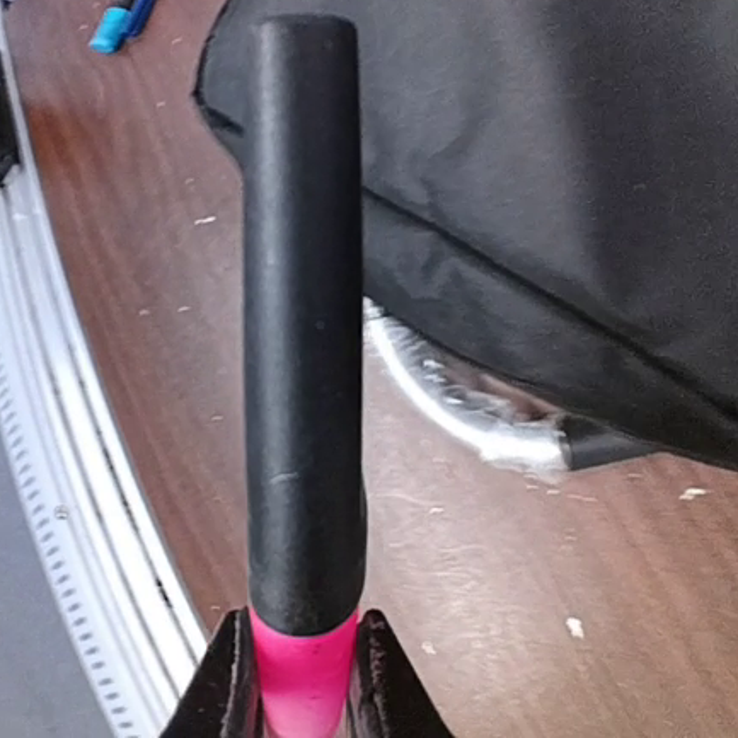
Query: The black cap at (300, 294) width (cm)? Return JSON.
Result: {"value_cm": 1.2}
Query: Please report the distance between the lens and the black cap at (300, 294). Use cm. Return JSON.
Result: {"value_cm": 5.9}
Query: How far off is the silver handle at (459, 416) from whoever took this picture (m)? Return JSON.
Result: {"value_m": 0.225}
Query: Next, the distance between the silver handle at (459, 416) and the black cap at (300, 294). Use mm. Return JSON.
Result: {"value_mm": 182}
